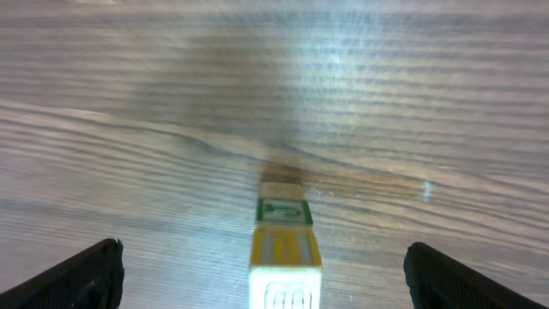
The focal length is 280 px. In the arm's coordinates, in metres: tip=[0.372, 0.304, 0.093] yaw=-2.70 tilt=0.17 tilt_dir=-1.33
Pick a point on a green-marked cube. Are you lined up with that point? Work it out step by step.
Green-marked cube: at (280, 211)
Where the gripper would land: (267, 165)
Offset right in the image ~ 0.007 m
Offset up in the image ~ -0.011 m
Image right, in the arm's axes = (cos(yaw), sin(yaw)) = (cos(-2.70), sin(-2.70)) = (-0.904, -0.427)
Image up, in the arm's axes = (-sin(yaw), cos(yaw)) = (0.427, -0.904)
Move = offset right * image right + offset up * image up = 0.007 * (-0.904, -0.427) + (-0.011) * (0.427, -0.904) = (-0.011, 0.007) m
Target = tip + move = (0.372, 0.304) + (-0.011, 0.007) = (0.361, 0.311) m
Length of the move = sqrt((-0.011)**2 + 0.007**2) = 0.013 m
Lined up (within 0.02 m)? 0.013 < 0.02, so yes
